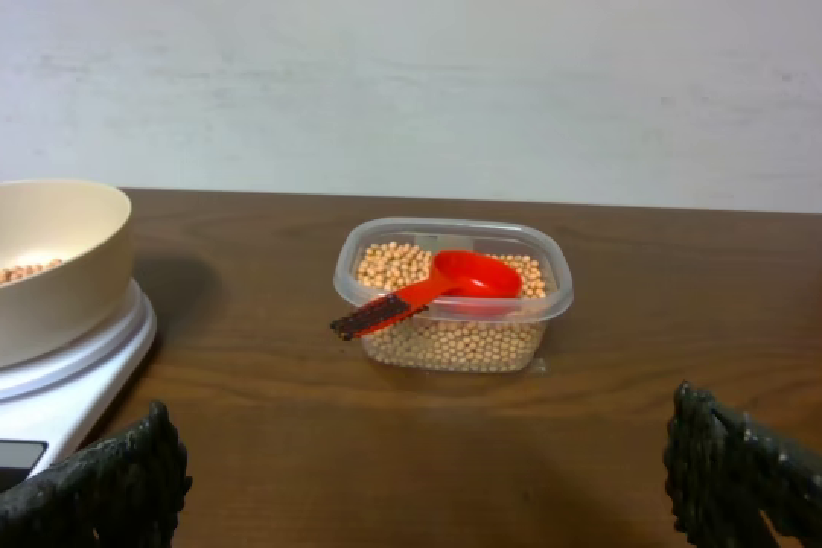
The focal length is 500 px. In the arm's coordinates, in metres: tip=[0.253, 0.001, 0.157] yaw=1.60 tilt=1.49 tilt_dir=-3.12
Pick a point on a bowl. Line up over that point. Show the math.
Bowl: pixel (6, 226)
Where the gripper would land: below the picture
Error right in the picture ≈ -0.298 m
Error up in the picture ≈ 0.266 m
Picture right, in the arm's axes = (cos(yaw), sin(yaw)) = (cos(1.60), sin(1.60)) = (-0.029, 1.000)
Picture up, in the arm's axes = (-sin(yaw), cos(yaw)) = (-1.000, -0.029)
Move = error right × picture right + error up × picture up = -0.298 × (-0.029, 1.000) + 0.266 × (-1.000, -0.029) = (-0.257, -0.306) m
Target = tip + move = (0.253, 0.001) + (-0.257, -0.306) = (-0.004, -0.305) m
Length of the move = √((-0.257)² + (-0.306)²) = 0.400 m
Already lined up (within 0.02 m)? 0.400 ≥ 0.02, so no
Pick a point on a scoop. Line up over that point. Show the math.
Scoop: pixel (469, 274)
Where the gripper would land: below the picture
Error right in the picture ≈ 0.043 m
Error up in the picture ≈ 0.240 m
Picture right, in the arm's axes = (cos(yaw), sin(yaw)) = (cos(1.60), sin(1.60)) = (-0.029, 1.000)
Picture up, in the arm's axes = (-sin(yaw), cos(yaw)) = (-1.000, -0.029)
Move = error right × picture right + error up × picture up = 0.043 × (-0.029, 1.000) + 0.240 × (-1.000, -0.029) = (-0.241, 0.036) m
Target = tip + move = (0.253, 0.001) + (-0.241, 0.036) = (0.012, 0.037) m
Length of the move = √((-0.241)² + 0.036²) = 0.244 m
Already lined up (within 0.02 m)? 0.244 ≥ 0.02, so no
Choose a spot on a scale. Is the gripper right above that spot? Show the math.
Scale: pixel (15, 413)
Where the gripper would land: below the picture
Error right in the picture ≈ -0.222 m
Error up in the picture ≈ 0.138 m
Picture right, in the arm's axes = (cos(yaw), sin(yaw)) = (cos(1.60), sin(1.60)) = (-0.029, 1.000)
Picture up, in the arm's axes = (-sin(yaw), cos(yaw)) = (-1.000, -0.029)
Move = error right × picture right + error up × picture up = -0.222 × (-0.029, 1.000) + 0.138 × (-1.000, -0.029) = (-0.132, -0.226) m
Target = tip + move = (0.253, 0.001) + (-0.132, -0.226) = (0.121, -0.225) m
Length of the move = √((-0.132)² + (-0.226)²) = 0.262 m
Lined up (within 0.02 m)? 0.262 ≥ 0.02, so no
